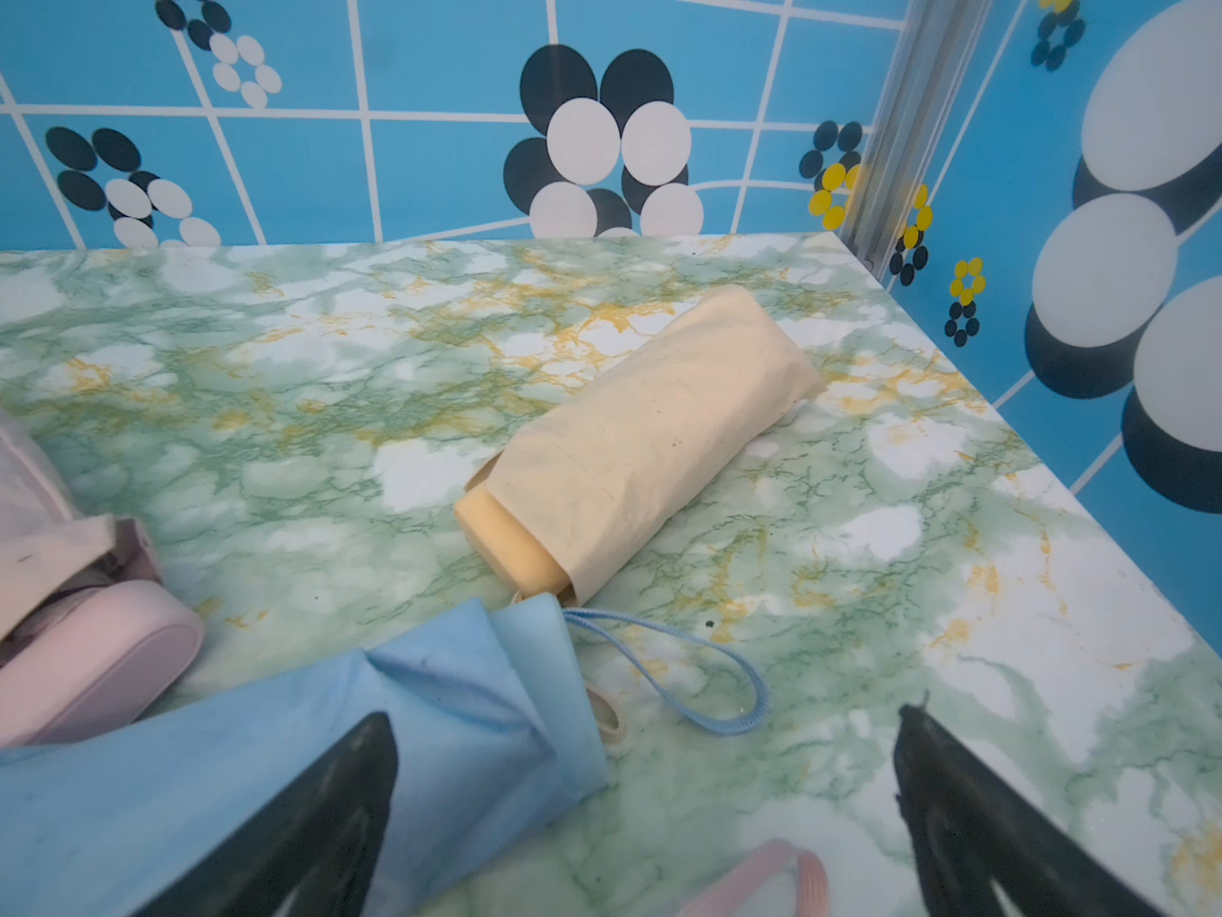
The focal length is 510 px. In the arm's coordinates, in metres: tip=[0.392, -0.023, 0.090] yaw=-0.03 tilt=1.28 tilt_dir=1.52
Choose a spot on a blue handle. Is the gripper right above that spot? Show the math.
Blue handle: pixel (580, 616)
Spot straight below the gripper: (615, 844)
Error right in the picture: about -0.014 m
Error up in the picture: about 0.063 m
Picture right, in the arm's axes = (cos(yaw), sin(yaw)) = (cos(-0.03), sin(-0.03)) = (1.000, -0.030)
Picture up, in the arm's axes = (-sin(yaw), cos(yaw)) = (0.030, 1.000)
Move = error right * picture right + error up * picture up = -0.014 * (1.000, -0.030) + 0.063 * (0.030, 1.000) = (-0.012, 0.063) m
Goal = tip + move = (0.392, -0.023) + (-0.012, 0.063) = (0.380, 0.040) m
Distance to move = sqrt((-0.012)^2 + 0.063^2) = 0.064 m
Lined up (within 0.02 m)? 0.064 >= 0.02, so no
